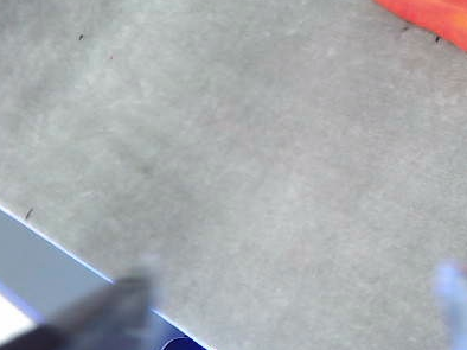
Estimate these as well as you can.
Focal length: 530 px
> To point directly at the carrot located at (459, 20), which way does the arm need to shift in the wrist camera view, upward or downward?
Nudge it up.
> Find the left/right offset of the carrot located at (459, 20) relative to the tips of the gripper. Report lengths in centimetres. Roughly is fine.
It's 10 centimetres to the right.
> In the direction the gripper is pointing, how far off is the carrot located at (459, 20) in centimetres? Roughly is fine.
24 centimetres more.
